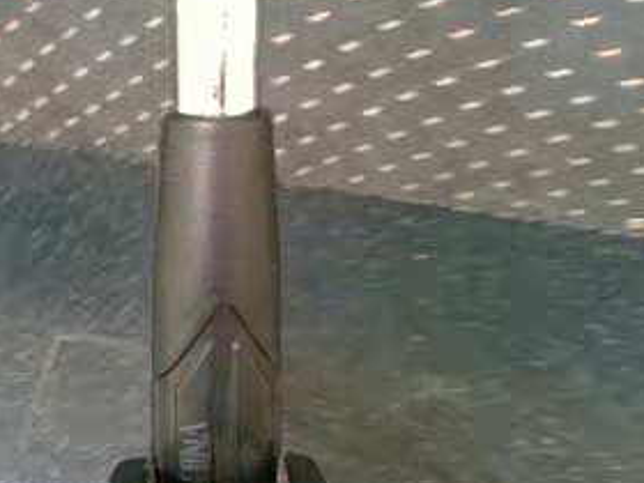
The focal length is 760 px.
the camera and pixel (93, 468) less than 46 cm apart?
Yes
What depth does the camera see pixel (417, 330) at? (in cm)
Around 35.3 cm
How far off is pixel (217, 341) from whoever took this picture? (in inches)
Around 3.4 in
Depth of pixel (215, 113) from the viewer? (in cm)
Around 8.3 cm
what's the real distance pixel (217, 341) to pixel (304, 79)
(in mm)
Around 235 mm
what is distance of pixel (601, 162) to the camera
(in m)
Around 0.328 m
